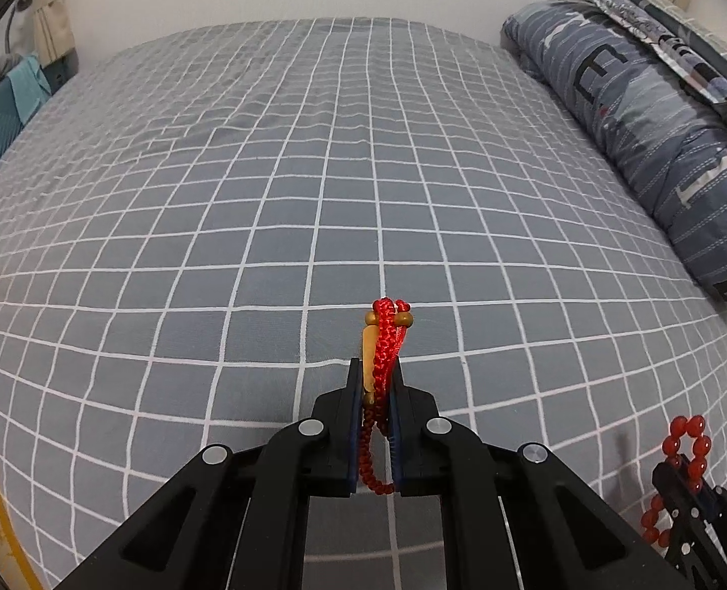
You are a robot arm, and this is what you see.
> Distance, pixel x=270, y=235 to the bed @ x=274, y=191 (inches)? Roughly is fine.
2 in
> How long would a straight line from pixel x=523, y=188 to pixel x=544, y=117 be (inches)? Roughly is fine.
13 in
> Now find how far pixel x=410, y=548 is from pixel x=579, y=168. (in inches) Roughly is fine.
21 in
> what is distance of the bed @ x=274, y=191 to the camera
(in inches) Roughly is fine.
10 in
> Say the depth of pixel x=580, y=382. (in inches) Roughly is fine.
7 in
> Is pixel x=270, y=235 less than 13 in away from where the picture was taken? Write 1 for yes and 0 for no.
1
